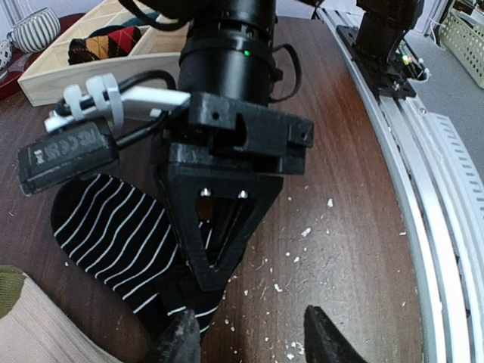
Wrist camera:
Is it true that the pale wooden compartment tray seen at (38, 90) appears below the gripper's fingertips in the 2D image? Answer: no
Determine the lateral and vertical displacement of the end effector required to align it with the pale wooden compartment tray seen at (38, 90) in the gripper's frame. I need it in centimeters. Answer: 27.9 cm left, then 10.4 cm up
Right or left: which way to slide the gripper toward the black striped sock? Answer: left
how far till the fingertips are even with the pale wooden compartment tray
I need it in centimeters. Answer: about 20.1 cm
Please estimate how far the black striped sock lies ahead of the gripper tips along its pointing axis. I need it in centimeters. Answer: about 7.6 cm
